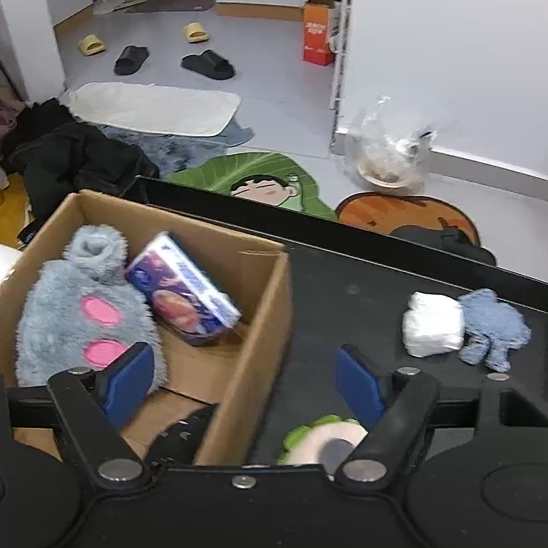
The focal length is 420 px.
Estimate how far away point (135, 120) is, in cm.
136.1
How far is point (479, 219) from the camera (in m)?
1.047
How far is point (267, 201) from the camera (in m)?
1.083
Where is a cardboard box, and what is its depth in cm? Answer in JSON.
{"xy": [317, 10], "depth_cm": 147.1}
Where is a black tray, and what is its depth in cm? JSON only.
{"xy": [354, 279], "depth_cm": 33.5}
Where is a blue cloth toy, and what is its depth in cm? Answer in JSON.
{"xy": [497, 329], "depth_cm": 27.6}
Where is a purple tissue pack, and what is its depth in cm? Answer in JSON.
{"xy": [175, 287], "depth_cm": 25.5}
